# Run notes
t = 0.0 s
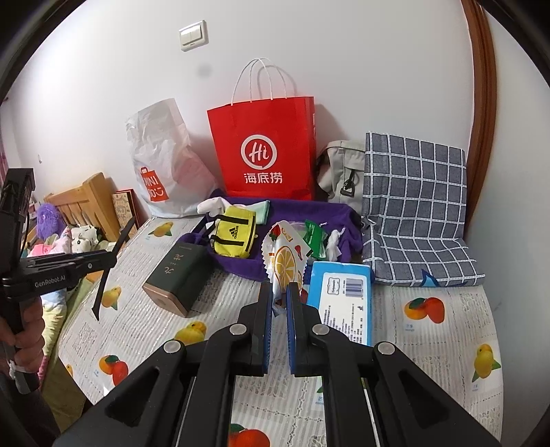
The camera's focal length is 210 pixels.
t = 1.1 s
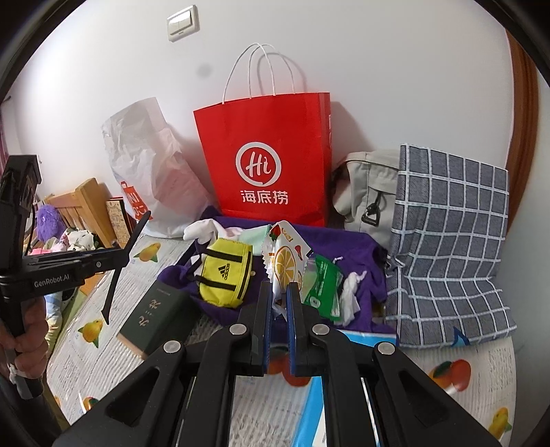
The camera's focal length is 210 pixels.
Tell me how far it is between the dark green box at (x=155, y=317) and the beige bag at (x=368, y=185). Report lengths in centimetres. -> 39.6
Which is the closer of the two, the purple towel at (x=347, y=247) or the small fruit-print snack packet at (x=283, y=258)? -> small fruit-print snack packet
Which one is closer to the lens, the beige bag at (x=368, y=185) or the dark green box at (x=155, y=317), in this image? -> dark green box
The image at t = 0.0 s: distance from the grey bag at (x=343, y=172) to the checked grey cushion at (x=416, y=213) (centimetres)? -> 19.0
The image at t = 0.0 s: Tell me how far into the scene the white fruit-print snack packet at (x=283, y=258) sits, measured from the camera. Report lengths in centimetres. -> 13.5
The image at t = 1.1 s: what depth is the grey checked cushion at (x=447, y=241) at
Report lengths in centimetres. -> 26.6
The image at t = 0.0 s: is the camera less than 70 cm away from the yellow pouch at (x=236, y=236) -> yes
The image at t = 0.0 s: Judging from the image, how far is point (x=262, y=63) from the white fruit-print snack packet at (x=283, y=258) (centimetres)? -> 53.2
